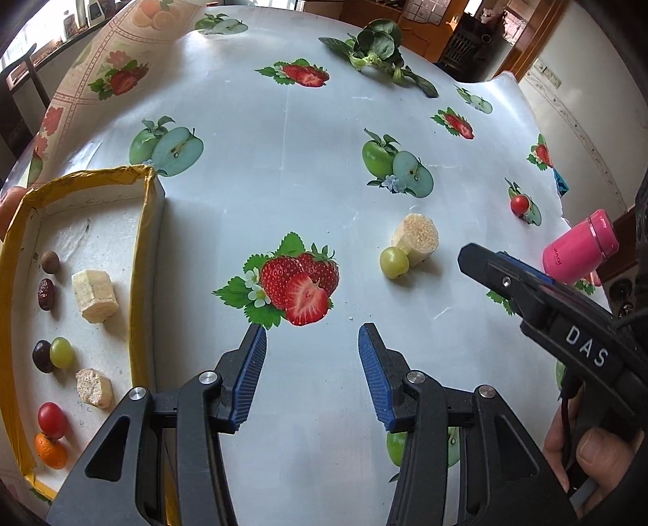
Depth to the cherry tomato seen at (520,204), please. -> 25.8 cm
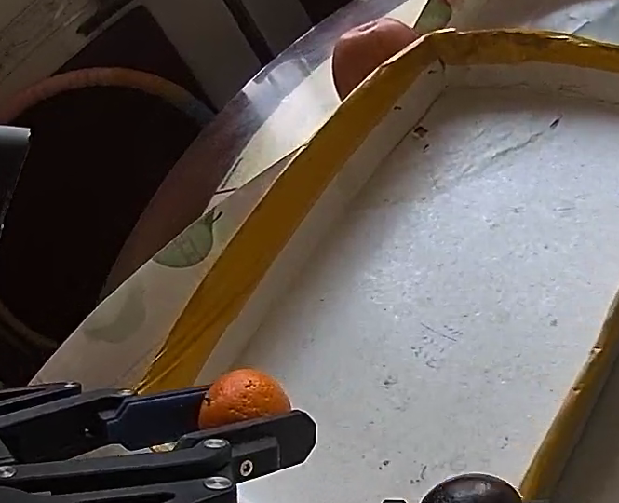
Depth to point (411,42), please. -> 37.0 cm
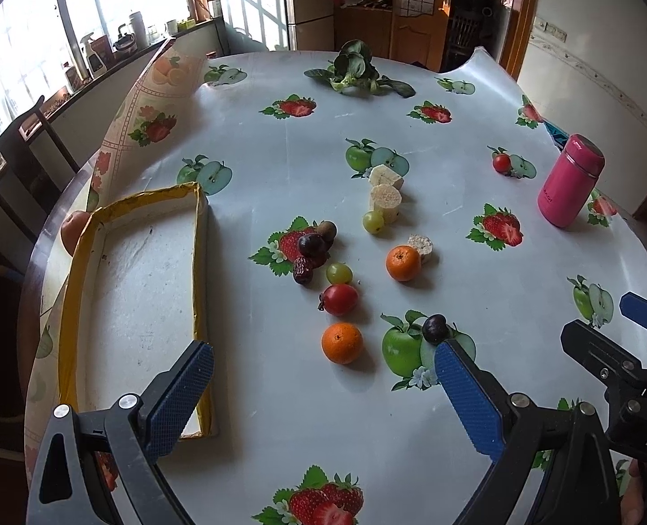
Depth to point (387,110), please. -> 42.9 cm
